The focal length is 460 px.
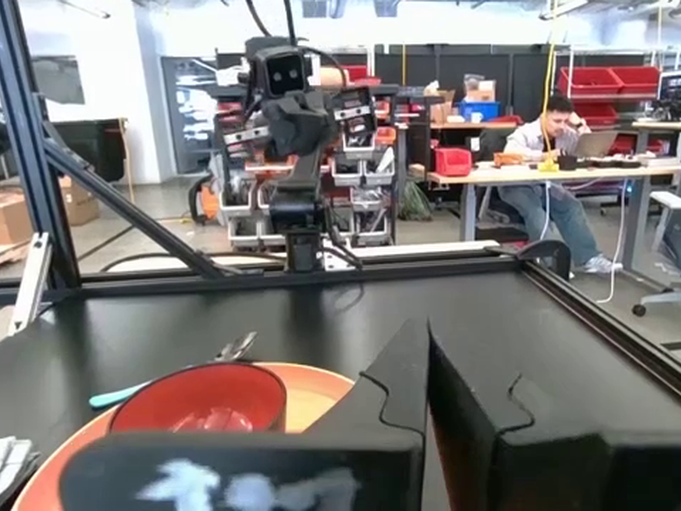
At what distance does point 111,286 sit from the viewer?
2.414 ft

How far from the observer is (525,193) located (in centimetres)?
252.6

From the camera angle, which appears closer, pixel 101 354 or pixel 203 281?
pixel 101 354

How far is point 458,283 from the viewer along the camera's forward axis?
709 millimetres

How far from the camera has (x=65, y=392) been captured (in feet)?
1.580

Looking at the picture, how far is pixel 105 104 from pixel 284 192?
5.001 meters

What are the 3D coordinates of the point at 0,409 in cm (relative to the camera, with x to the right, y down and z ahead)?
(-32.2, 14.7, 46.0)

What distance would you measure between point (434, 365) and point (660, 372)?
1.578ft

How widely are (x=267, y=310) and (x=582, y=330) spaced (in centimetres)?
41.7

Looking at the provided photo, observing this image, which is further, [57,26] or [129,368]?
[57,26]

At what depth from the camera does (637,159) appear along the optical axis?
2.546 metres

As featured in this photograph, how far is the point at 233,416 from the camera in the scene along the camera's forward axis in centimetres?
35.8

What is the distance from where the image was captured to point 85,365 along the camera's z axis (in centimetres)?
53.1

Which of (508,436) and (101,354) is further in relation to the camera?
(101,354)

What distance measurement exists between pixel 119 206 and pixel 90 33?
5.023 metres

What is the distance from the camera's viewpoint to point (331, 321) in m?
0.606

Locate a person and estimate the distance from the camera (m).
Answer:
(531, 141), 2.602 m

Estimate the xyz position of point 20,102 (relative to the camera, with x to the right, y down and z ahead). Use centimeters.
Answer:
(-43.0, -20.6, 65.0)
